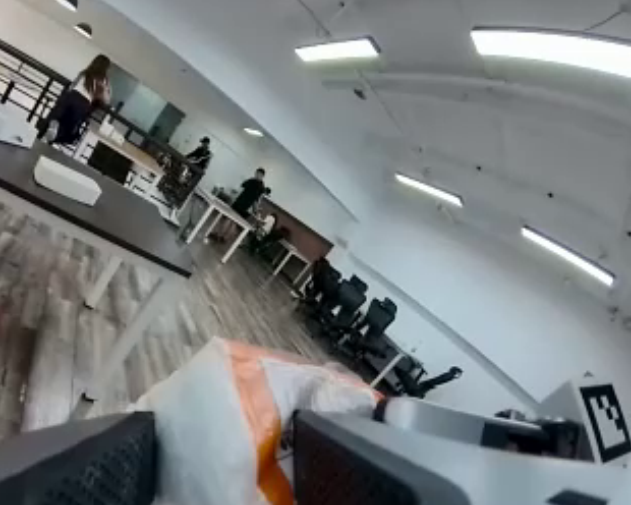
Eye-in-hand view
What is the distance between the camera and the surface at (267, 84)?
434.1 centimeters
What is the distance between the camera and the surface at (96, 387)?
94.8 centimeters
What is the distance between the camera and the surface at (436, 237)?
562.7 centimeters
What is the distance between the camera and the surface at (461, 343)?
470.9 centimeters
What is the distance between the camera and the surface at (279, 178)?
633.2 centimeters
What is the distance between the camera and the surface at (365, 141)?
582.7 centimeters
